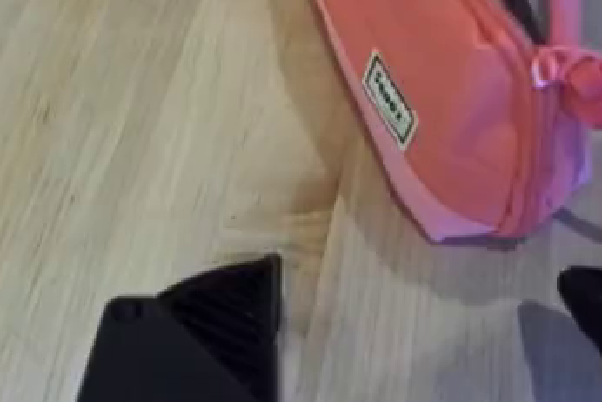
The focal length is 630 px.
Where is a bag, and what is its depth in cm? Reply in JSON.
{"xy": [484, 100], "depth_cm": 19.8}
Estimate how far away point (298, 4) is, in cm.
31.9
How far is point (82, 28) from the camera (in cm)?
32.4
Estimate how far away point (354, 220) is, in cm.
27.3
